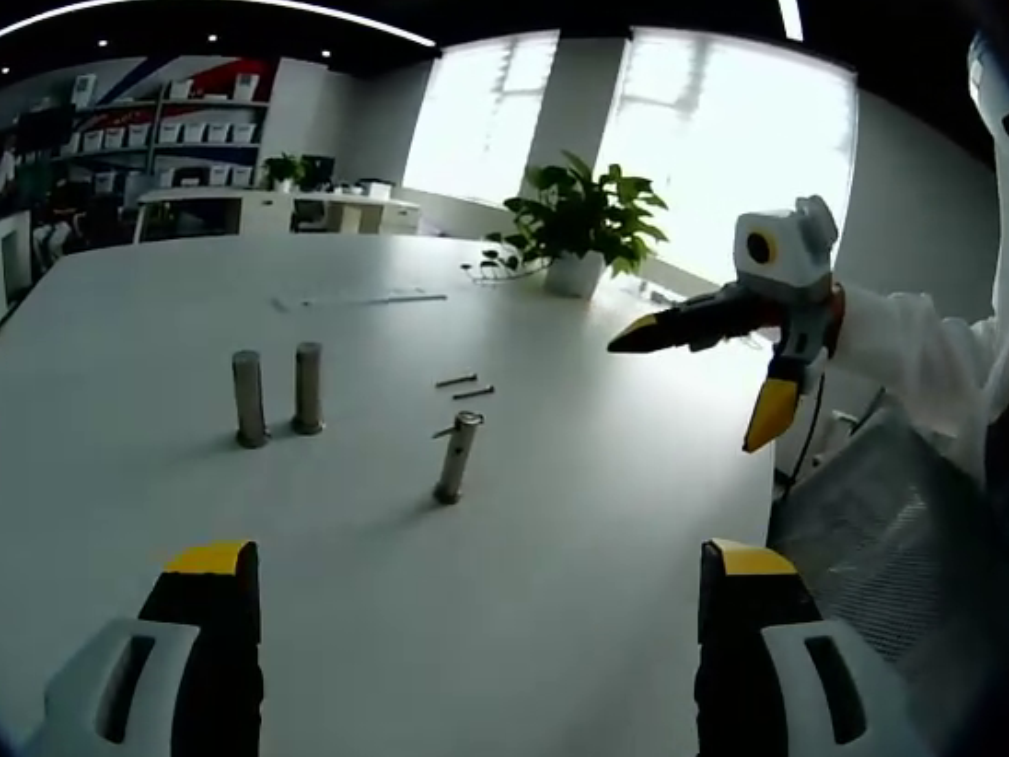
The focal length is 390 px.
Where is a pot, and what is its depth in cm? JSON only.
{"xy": [571, 277], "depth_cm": 90.3}
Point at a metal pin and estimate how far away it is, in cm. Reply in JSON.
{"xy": [253, 435], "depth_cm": 23.5}
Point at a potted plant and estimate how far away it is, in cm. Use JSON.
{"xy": [584, 223], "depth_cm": 84.4}
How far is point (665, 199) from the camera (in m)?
2.182
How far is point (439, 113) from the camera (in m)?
3.530
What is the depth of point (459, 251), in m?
1.155
